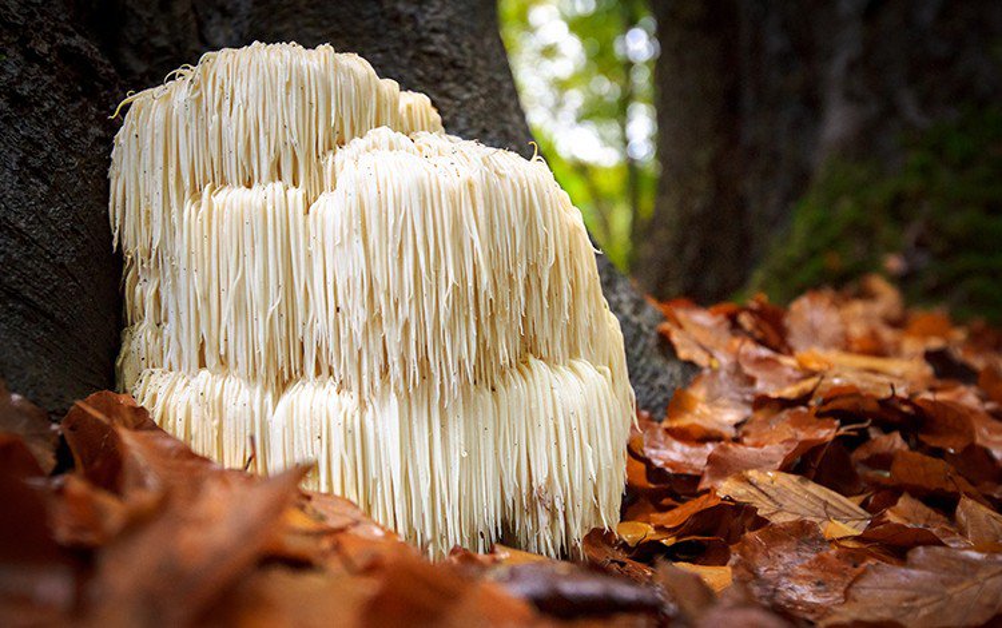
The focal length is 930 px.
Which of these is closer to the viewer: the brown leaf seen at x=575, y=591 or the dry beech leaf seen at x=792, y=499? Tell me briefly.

The brown leaf, by the look of it.

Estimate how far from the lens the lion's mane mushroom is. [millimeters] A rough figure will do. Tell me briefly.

The depth is 431mm.

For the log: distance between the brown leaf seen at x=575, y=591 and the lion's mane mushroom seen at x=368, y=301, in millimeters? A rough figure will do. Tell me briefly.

I get 160mm.

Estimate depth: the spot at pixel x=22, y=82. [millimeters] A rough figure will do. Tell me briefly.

About 469mm.

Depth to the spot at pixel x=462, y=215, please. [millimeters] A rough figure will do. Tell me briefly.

That's 433mm.

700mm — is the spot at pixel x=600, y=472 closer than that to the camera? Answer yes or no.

Yes.

